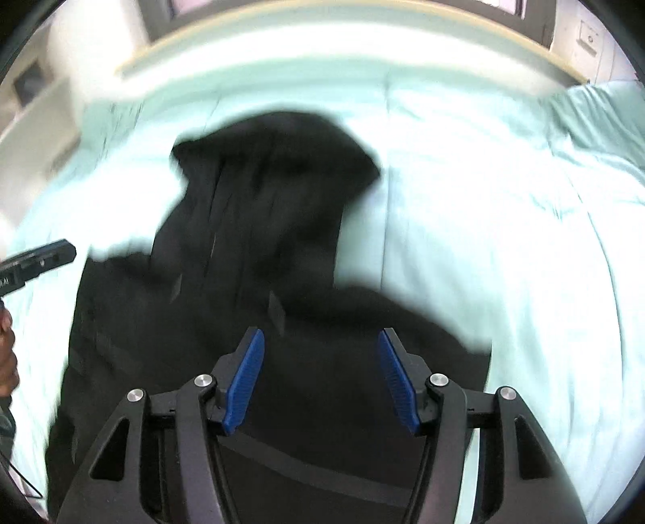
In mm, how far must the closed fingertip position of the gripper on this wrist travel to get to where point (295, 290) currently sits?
109

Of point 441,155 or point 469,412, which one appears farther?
point 441,155

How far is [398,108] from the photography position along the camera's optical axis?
0.366m

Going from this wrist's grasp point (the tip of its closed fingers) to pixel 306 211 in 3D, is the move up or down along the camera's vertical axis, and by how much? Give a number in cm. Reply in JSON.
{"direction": "up", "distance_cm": 9.6}

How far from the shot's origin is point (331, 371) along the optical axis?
20.2 cm

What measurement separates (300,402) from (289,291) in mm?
103

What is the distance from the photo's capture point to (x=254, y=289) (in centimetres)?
23.7

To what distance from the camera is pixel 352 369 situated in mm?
200

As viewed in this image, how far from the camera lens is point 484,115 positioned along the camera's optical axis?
33.4cm

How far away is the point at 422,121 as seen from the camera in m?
0.354

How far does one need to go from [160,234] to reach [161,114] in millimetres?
484

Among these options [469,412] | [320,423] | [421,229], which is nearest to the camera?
[469,412]

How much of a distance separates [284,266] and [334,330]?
8.1cm

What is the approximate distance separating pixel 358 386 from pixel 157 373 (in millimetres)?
204

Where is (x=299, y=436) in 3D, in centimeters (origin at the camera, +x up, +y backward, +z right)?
(-14.3, -17.6, -1.8)

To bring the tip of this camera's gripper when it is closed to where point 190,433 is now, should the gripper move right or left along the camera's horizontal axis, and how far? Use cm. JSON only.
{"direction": "left", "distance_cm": 3.7}

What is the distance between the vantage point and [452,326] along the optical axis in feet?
0.753

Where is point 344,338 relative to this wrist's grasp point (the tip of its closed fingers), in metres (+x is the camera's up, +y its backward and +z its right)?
(-0.026, -0.086, 0.020)

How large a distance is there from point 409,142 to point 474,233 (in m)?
0.184

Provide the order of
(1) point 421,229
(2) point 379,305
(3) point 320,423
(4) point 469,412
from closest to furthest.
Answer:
1. (4) point 469,412
2. (3) point 320,423
3. (2) point 379,305
4. (1) point 421,229

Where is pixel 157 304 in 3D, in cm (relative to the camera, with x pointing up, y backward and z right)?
(-4.3, -24.0, -18.8)

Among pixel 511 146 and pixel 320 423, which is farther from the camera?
pixel 511 146

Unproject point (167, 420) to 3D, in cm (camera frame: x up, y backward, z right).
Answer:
(-5.1, -6.0, -5.1)

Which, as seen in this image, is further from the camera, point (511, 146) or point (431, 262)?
point (511, 146)

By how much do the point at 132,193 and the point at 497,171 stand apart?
669 millimetres

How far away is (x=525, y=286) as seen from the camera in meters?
0.228

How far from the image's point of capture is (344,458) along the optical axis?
0.534ft
